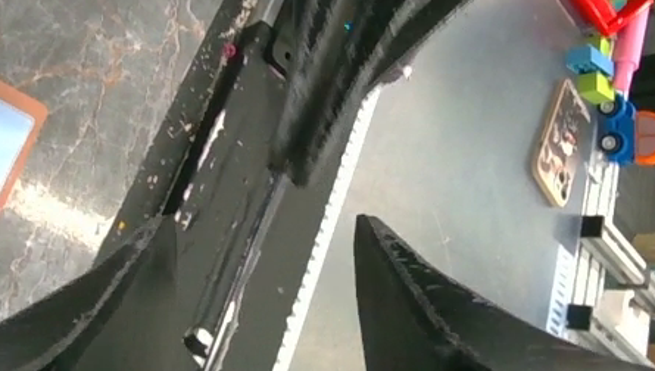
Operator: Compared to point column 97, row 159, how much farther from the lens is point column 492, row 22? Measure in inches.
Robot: 12.9 inches
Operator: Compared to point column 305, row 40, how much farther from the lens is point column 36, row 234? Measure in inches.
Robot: 7.7 inches
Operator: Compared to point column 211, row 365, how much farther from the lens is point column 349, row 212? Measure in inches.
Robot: 4.0 inches
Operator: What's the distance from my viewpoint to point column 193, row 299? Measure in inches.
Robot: 15.5 inches
